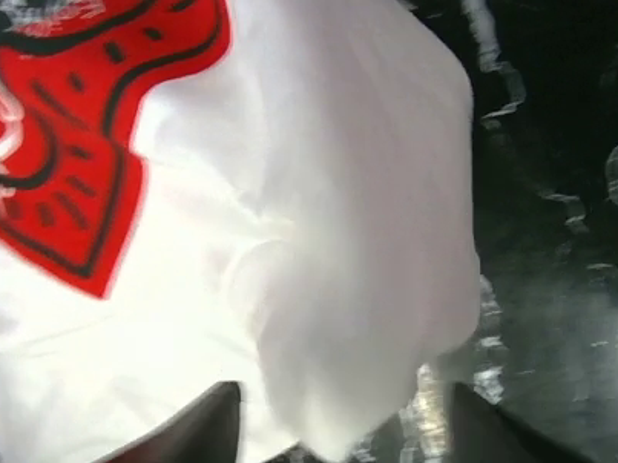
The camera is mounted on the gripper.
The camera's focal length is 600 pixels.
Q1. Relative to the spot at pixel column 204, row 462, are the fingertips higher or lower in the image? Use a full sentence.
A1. In the image, the fingertips appear higher than the spot at pixel column 204, row 462.

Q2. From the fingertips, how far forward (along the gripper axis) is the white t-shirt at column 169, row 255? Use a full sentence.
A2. The along-axis distance from the fingertips to the white t-shirt at column 169, row 255 works out to 15.0 centimeters.

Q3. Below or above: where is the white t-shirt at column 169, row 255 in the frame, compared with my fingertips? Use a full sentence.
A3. The white t-shirt at column 169, row 255 appears above the fingertips in the frame.

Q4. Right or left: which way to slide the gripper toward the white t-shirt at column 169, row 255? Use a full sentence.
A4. For alignment with the white t-shirt at column 169, row 255, the direction of travel is left.

